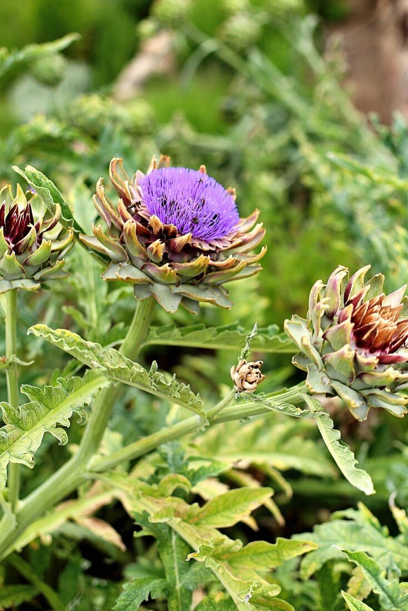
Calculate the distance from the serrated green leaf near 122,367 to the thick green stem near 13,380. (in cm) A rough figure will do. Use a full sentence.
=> The serrated green leaf near 122,367 and the thick green stem near 13,380 are 12 centimetres apart.
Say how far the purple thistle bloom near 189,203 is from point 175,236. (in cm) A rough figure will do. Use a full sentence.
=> A string stretched from the purple thistle bloom near 189,203 to point 175,236 would measure 3 centimetres.
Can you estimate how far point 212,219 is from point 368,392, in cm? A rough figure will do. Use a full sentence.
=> Point 212,219 lies at a distance from point 368,392 of about 16 centimetres.
